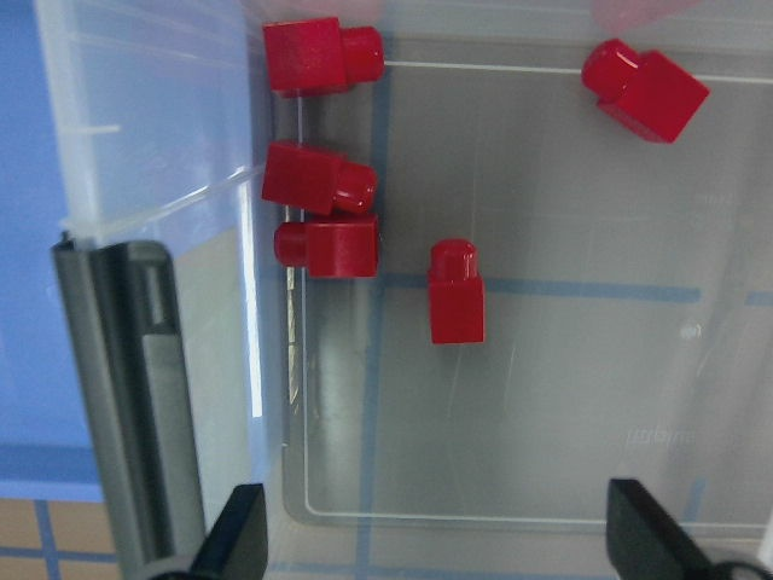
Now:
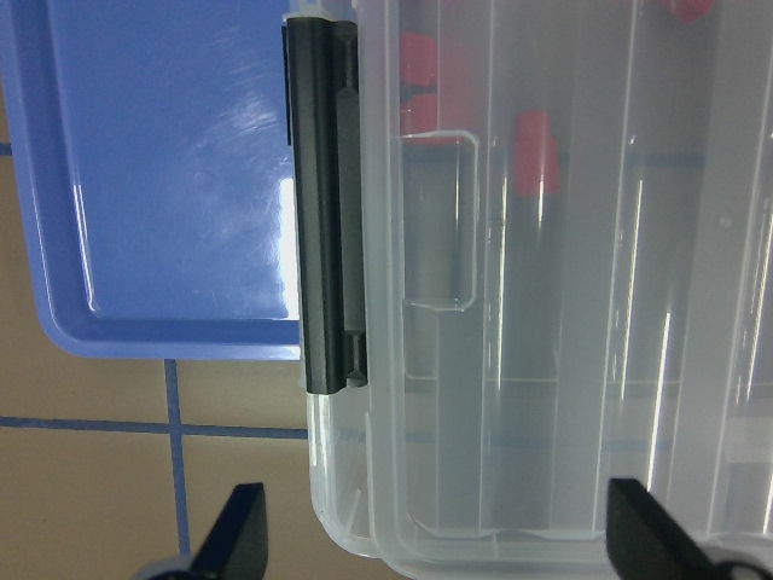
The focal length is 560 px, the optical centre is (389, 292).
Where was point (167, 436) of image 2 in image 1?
[42, 561]
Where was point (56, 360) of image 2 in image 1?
out of view
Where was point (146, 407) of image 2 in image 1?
[16, 533]
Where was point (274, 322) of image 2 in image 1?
hidden
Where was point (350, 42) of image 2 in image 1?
[155, 270]
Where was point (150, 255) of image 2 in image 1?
[4, 375]
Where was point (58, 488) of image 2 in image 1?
out of view
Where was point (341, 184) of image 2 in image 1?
[158, 438]
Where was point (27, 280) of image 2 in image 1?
out of view
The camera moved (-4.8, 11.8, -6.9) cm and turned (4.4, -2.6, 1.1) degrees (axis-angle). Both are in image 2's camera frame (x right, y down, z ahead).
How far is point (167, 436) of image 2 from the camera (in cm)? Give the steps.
In image 1: (42, 561)
Lens distortion: small
Without the rotation = (42, 561) rotated by (-4.4, 2.6, -1.1) degrees = (69, 614)
Shift in y = 614 - 436 = 178 px
Pixels from centre = 614 - 292 = 322 px
Depth = (focal length · move down - pixels from centre · move ahead) / shift = (560 · 11.8 - 322 · (-6.9)) / 178 = (6608 - (-2221.8)) / 178 = 8829.8 / 178 = 49.6 cm
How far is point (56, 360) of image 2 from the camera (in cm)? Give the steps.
In image 1: out of view, so can't triangulate
Depth ≈ 47.8 cm
